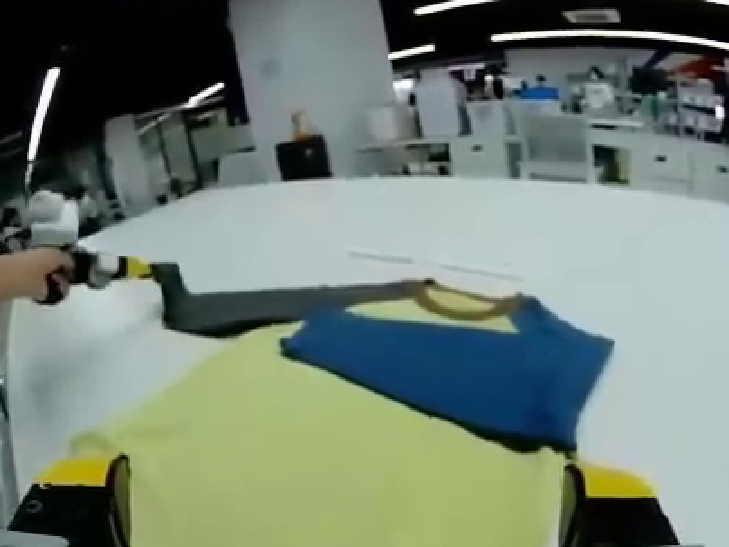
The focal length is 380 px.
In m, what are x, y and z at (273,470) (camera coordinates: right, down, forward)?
(-0.063, 0.140, 0.241)

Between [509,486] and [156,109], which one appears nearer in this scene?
[509,486]

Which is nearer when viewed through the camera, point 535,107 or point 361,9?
point 535,107

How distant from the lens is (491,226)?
65.6cm

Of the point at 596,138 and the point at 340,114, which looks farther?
the point at 340,114

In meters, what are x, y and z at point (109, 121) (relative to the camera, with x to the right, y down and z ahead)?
(-3.746, -2.330, 4.463)

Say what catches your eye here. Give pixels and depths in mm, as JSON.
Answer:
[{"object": "broad white pillar", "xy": [313, 58], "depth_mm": 2769}]

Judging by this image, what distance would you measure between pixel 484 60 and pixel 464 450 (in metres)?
6.661

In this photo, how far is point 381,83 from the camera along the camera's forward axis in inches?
131.59

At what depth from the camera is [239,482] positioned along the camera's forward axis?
232 mm

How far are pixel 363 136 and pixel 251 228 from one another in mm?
2544

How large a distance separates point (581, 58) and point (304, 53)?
4.928m

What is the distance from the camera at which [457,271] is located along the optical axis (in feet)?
1.657

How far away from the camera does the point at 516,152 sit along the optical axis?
7.190 ft

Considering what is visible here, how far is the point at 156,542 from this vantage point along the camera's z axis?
180 millimetres

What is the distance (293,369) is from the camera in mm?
354

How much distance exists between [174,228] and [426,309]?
40.35 inches

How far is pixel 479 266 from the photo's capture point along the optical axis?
507 millimetres
